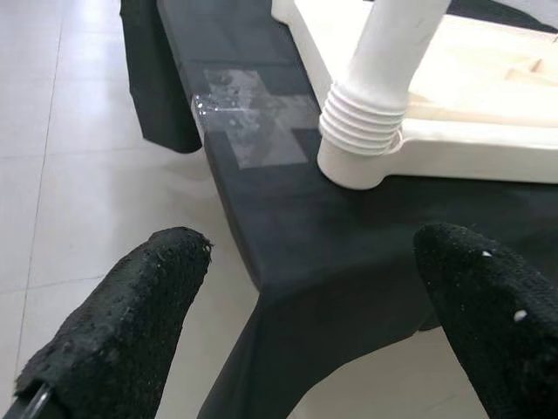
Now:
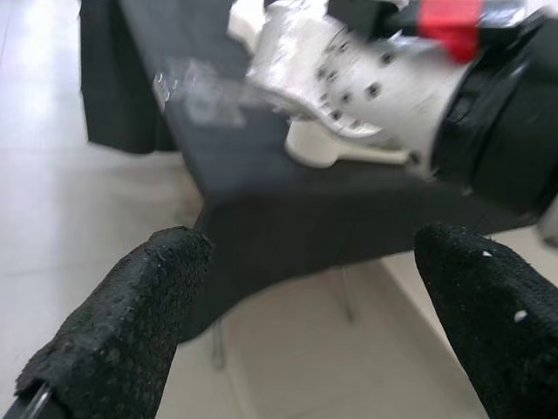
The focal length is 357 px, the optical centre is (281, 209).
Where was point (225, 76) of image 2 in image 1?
[273, 91]
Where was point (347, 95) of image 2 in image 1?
moved
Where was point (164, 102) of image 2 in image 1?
[202, 133]
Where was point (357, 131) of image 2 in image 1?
moved
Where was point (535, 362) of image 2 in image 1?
on the gripper
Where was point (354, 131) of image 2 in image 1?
moved
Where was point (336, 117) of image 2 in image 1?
moved
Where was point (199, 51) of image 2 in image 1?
[241, 58]
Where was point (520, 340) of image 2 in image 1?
on the gripper
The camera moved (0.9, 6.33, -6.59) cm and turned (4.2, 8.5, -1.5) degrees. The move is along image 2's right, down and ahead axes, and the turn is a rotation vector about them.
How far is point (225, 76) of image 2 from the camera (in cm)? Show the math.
Same point in image 1: (273, 91)
Lens distortion: small
Without the rotation = (273, 91) rotated by (-4.2, -8.5, 1.5) degrees = (223, 117)
Disparity in y = 117 − 76 = 41 px
Pixels from centre = 117 − 209 = -92 px
Depth = (focal length × move down − pixels from centre × move ahead) ÷ disparity = (357 × 6.33 − (-92) × (-6.59)) ÷ 41 = (2259.81 − 606.28) ÷ 41 = 1653.53 ÷ 41 = 40.3 cm
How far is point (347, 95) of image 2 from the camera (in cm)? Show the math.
Same point in image 1: it moved, so can't triangulate
Estimated depth ≈ 17.7 cm
